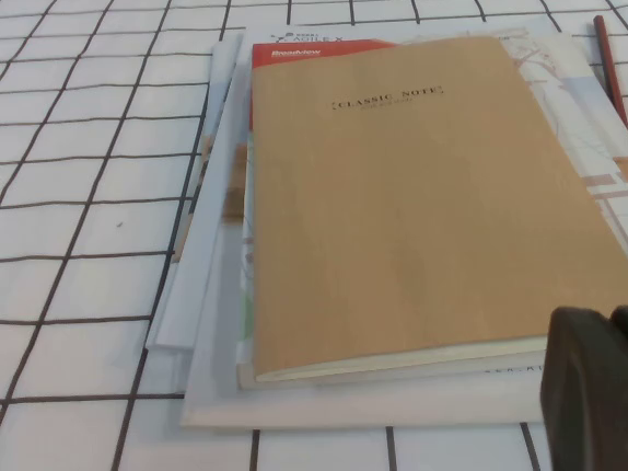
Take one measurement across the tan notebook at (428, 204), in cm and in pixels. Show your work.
Real span ~ 14.2 cm
Edges: (254, 211), (594, 198)
Span in pixels = sqrt((594 - 254)**2 + (211 - 198)**2) = 340 px
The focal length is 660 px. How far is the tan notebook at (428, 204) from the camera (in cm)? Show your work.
Depth = focal length * real span / span in pixels = 660 * 14.2 / 340 = 27.6 cm
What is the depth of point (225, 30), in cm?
49.2
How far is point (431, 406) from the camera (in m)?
0.241
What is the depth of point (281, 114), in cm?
33.8
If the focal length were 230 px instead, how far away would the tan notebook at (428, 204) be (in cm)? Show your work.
Depth = focal length * real span / span in pixels = 230 * 14.2 / 340 = 9.6 cm
